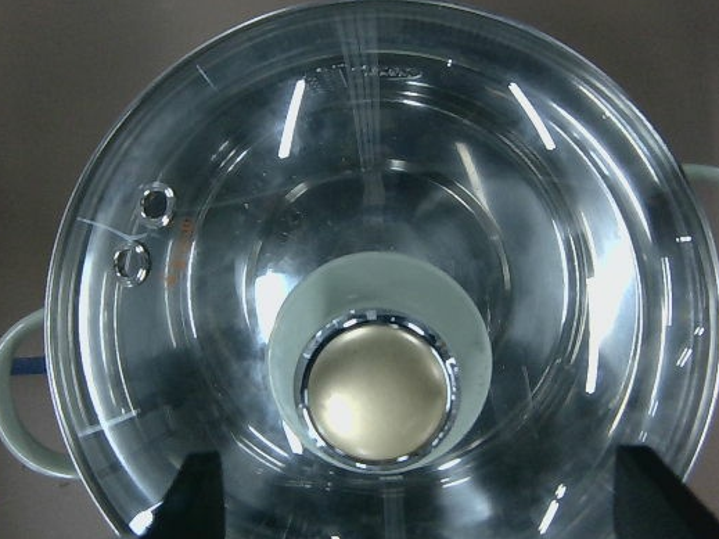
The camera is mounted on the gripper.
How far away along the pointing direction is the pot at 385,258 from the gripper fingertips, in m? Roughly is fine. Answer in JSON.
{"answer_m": 0.04}

